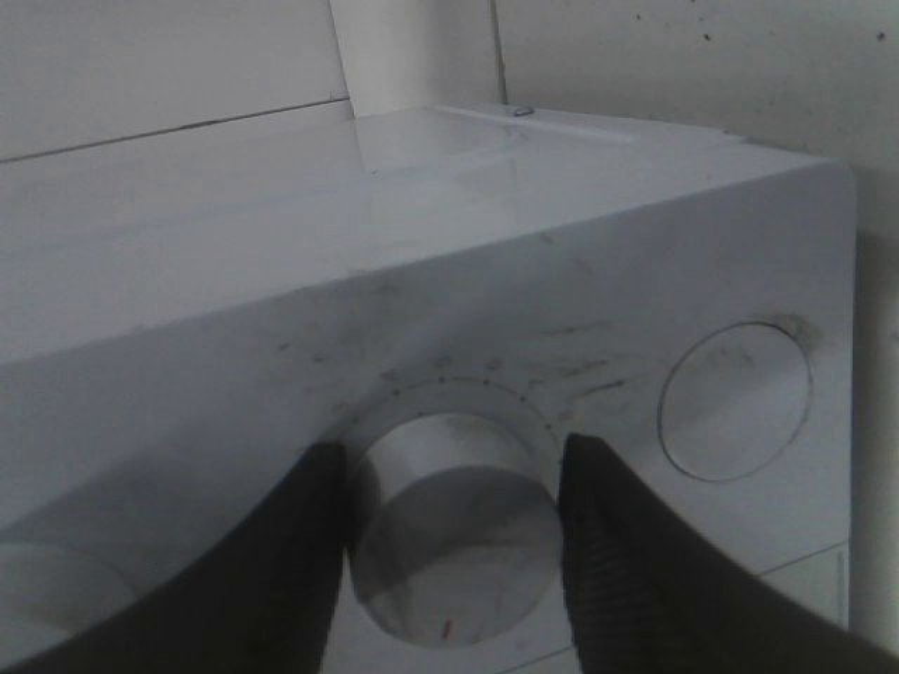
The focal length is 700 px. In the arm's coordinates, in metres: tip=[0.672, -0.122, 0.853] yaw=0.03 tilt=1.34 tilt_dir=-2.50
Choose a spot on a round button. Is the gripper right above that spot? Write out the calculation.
Round button: at (736, 399)
Going straight down, the gripper lands at: (450, 491)
Offset right in the picture ≈ -0.007 m (measured parallel to the ground, though from here the point appears right of the landing spot)
Offset up in the picture ≈ -0.013 m (measured parallel to the ground, though from here the point appears above the landing spot)
Picture right, in the arm's axes = (cos(yaw), sin(yaw)) = (cos(0.03), sin(0.03)) = (1.000, 0.030)
Picture up, in the arm's axes = (-sin(yaw), cos(yaw)) = (-0.030, 1.000)
Move = offset right × picture right + offset up × picture up = -0.007 × (1.000, 0.030) + (-0.013) × (-0.030, 1.000) = (-0.007, -0.013) m
New position = tip + move = (0.672, -0.122) + (-0.007, -0.013) = (0.665, -0.135) m
Length of the move = √((-0.007)² + (-0.013)²) = 0.015 m
Lined up (within 0.02 m)? 0.015 < 0.02, so yes
